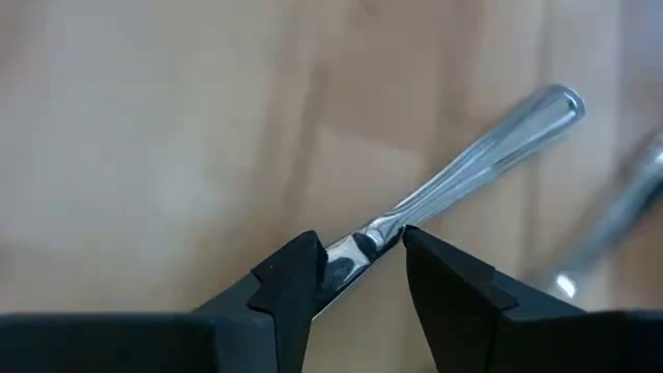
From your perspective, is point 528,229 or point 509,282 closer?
point 509,282

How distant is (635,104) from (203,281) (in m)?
0.17

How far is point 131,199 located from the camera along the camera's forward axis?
3.49 inches

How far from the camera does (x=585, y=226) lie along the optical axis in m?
0.12

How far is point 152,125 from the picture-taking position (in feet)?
0.30

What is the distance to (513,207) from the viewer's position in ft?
0.39

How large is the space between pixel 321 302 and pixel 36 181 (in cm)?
8.3

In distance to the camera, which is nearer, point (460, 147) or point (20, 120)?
point (20, 120)

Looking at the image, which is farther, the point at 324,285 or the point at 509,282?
the point at 324,285

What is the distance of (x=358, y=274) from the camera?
10.6cm

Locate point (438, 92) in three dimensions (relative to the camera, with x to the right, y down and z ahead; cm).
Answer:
(3.6, -3.3, 11.4)

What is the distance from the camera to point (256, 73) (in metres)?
0.10

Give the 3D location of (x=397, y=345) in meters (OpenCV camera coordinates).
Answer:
(0.020, 0.049, 0.106)

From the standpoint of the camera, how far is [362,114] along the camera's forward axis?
4.20 inches

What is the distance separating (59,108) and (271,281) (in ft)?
0.24

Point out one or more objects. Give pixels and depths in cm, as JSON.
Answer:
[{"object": "slim shiny knife", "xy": [467, 172], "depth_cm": 11.4}]

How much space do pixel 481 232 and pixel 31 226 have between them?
0.13 m

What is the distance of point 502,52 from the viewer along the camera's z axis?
121 millimetres
